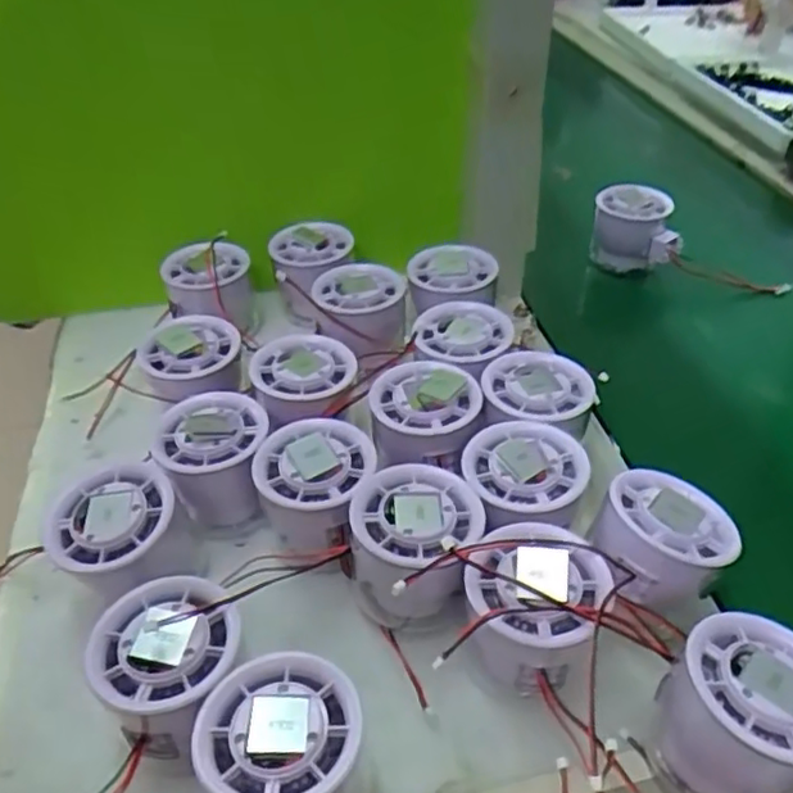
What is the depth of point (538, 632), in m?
0.290
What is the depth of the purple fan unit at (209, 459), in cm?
39.1
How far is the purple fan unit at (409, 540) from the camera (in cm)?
34.8
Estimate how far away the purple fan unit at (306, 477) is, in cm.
37.3
